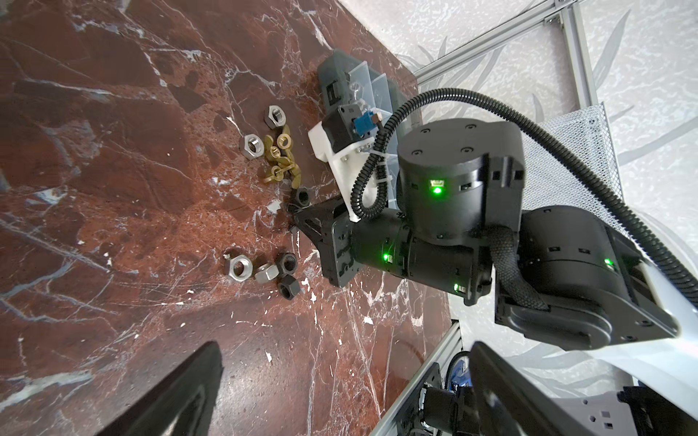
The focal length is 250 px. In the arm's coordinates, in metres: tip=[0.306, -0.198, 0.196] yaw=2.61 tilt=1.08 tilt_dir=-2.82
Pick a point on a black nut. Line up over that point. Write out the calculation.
Black nut: at (289, 286)
Where the gripper would land: (174, 320)
Offset right in the image ≈ 0.100 m
Offset up in the image ≈ 0.025 m
Image right, in the arm's axes = (cos(yaw), sin(yaw)) = (cos(2.61), sin(2.61)) = (-0.862, 0.507)
Image up, in the arm's axes = (-sin(yaw), cos(yaw)) = (-0.507, -0.862)
Move = offset right × image right + offset up × image up = 0.100 × (-0.862, 0.507) + 0.025 × (-0.507, -0.862) = (-0.099, 0.029) m
New position = tip + move = (0.306, -0.198) + (-0.099, 0.029) = (0.207, -0.169) m
Length of the move = √((-0.099)² + 0.029²) = 0.103 m
Already lined up (within 0.02 m)? 0.103 ≥ 0.02, so no
